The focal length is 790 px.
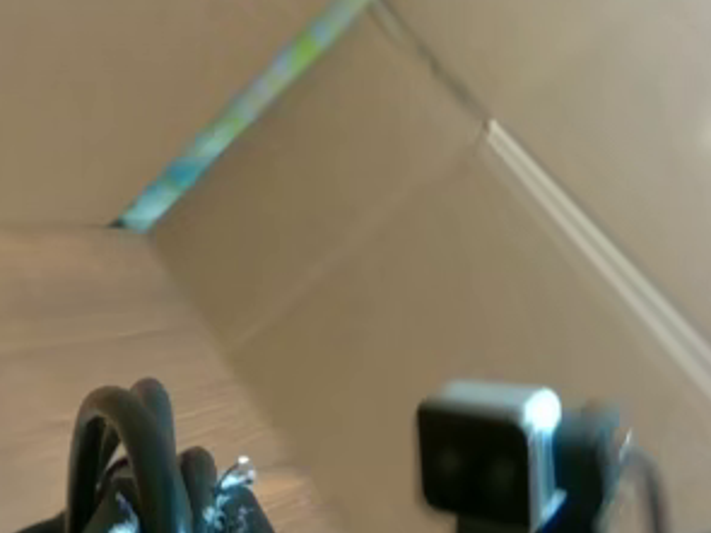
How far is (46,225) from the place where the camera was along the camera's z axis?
0.910 meters

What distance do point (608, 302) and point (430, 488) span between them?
62.3 centimetres

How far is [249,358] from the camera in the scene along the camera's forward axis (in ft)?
3.359

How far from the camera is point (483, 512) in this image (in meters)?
0.276

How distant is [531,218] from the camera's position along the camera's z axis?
0.891 metres

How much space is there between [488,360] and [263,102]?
419 mm

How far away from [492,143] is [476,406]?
663 mm

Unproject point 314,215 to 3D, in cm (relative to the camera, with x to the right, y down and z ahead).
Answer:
(-5.4, -6.3, 98.6)

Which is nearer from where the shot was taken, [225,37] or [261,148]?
[225,37]

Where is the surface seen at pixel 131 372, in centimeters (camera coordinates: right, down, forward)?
(-25.2, 12.0, 85.7)

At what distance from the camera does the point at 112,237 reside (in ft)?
3.313

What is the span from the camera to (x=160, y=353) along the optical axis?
36.38 inches

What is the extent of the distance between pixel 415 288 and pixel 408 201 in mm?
101

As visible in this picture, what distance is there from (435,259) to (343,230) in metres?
0.117

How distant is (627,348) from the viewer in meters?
0.859

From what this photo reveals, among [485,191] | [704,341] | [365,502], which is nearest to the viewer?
[704,341]

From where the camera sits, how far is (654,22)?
846 mm

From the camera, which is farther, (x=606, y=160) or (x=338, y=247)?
(x=338, y=247)

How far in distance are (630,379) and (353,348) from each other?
0.974 ft

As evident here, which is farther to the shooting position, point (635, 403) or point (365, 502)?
point (365, 502)

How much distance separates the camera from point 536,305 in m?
0.890

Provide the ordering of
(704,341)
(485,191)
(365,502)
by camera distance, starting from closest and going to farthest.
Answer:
(704,341)
(485,191)
(365,502)

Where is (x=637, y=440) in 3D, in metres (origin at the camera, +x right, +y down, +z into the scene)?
(0.275, 0.173, 0.858)
